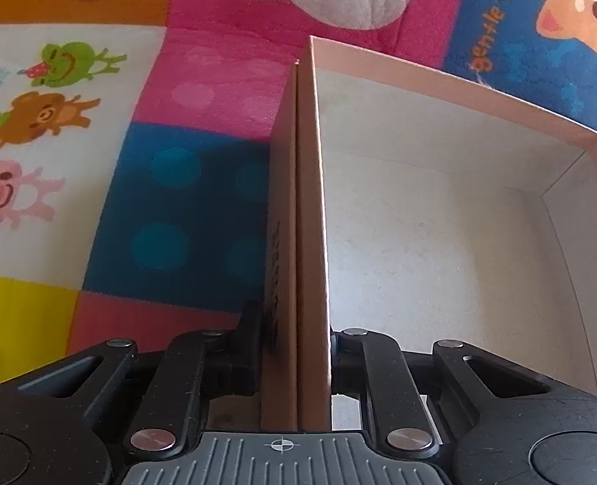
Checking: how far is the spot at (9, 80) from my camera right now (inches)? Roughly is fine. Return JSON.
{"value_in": 9}
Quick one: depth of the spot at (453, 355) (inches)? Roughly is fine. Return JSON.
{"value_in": 4}
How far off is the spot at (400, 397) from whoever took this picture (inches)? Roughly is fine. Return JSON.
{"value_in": 3}
